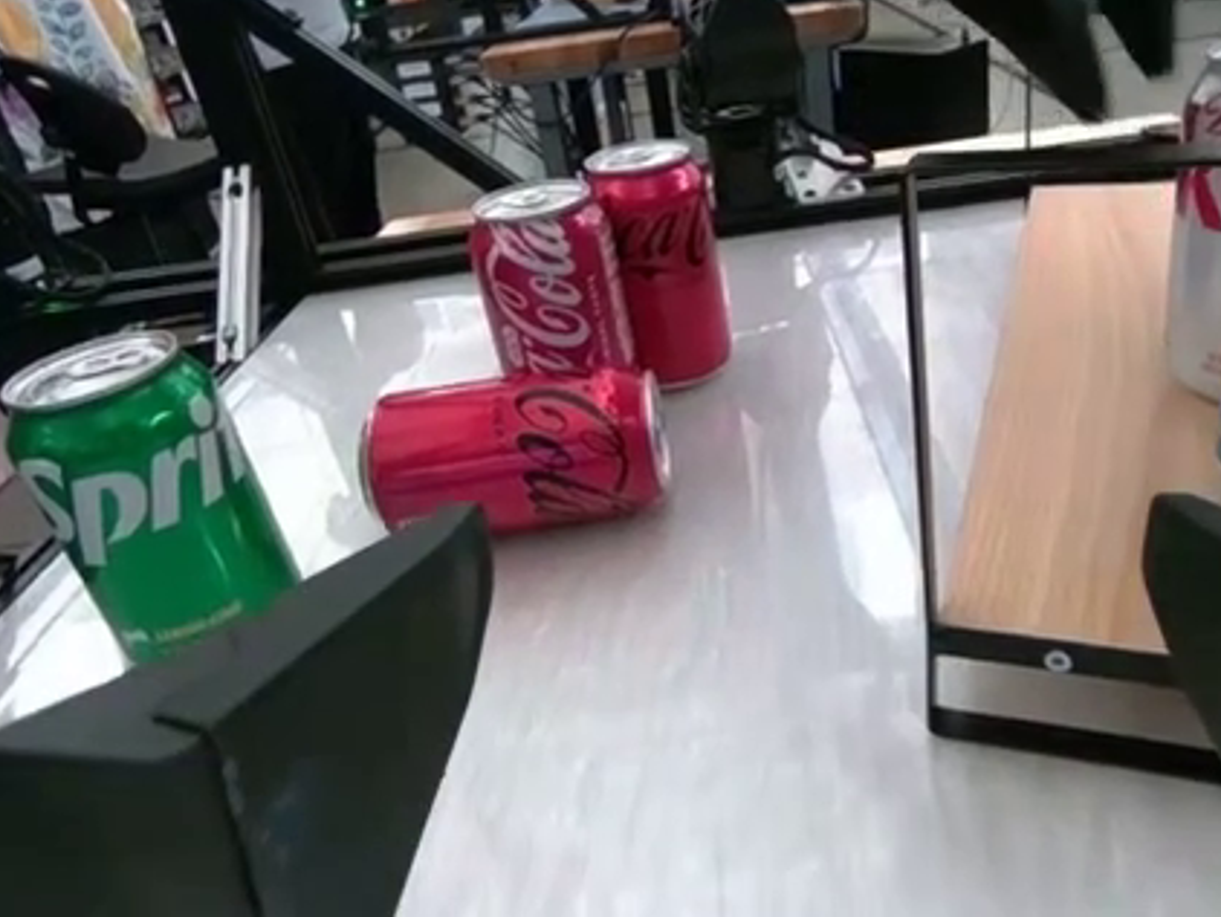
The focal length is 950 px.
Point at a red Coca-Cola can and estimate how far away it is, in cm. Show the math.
Location: (646, 177)
Endpoints: (636, 143), (704, 376)
Size in the image = √((704 − 636)² + (376 − 143)²) = 243 px
Physical size ≈ 12.5 cm
Depth = focal length × physical size / size in the image = 950 × 12.5 / 243 = 48.9 cm
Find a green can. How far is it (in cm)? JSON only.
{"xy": [131, 464], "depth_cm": 30.9}
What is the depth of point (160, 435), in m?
0.31
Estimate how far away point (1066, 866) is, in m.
0.25
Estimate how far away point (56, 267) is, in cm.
77.9
